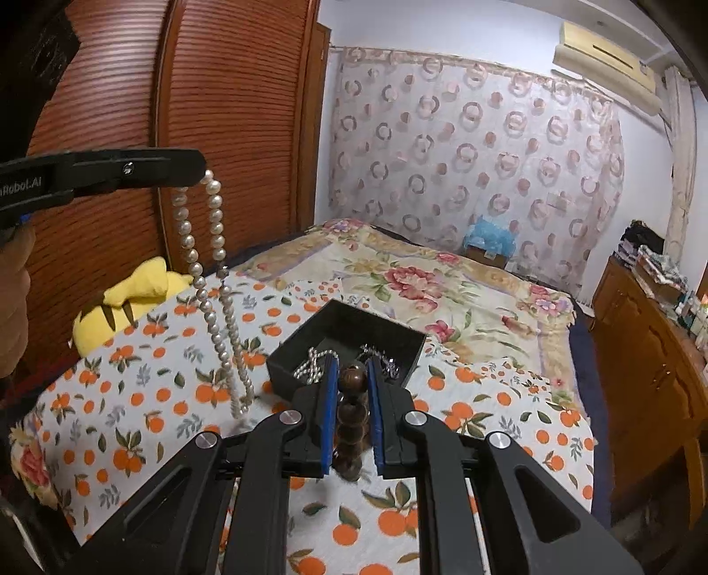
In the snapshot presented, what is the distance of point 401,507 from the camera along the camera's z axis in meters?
0.189

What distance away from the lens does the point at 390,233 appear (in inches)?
59.46

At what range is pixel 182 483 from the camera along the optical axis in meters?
0.049

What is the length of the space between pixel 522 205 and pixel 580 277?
27.63 inches

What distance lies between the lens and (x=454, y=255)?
133.7cm

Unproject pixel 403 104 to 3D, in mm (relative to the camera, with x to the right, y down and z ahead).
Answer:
(381, -1447, 1625)

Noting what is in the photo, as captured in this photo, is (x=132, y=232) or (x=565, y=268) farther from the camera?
(x=565, y=268)

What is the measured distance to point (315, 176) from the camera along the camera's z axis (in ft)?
7.275

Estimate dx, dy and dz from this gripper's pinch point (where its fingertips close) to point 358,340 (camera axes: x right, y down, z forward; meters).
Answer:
(0.006, 0.017, 0.216)

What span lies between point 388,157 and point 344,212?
630 mm

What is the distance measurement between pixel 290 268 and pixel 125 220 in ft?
2.099

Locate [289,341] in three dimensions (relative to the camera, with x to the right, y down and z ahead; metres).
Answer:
(-0.067, 0.045, 0.283)

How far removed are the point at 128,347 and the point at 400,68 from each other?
89.02 inches

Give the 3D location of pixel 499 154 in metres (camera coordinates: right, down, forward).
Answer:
(1.027, -1.012, 1.510)

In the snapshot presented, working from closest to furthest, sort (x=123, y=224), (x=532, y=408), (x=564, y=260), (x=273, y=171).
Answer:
(x=532, y=408)
(x=123, y=224)
(x=273, y=171)
(x=564, y=260)

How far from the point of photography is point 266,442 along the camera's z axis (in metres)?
0.066

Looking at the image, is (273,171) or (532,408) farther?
(273,171)

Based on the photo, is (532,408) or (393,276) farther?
(393,276)

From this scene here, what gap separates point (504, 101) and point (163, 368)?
2.187 meters

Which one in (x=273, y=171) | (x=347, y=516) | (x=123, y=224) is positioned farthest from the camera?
(x=273, y=171)

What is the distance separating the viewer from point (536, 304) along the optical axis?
1046mm

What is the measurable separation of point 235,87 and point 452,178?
1.567 m

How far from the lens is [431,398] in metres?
0.296

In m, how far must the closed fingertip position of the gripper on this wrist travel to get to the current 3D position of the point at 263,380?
0.209

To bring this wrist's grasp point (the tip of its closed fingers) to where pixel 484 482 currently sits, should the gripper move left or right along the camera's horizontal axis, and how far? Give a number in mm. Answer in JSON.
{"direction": "right", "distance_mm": 36}

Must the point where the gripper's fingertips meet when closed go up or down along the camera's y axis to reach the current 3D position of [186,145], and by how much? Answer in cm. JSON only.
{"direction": "up", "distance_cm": 54.9}

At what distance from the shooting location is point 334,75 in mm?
1699
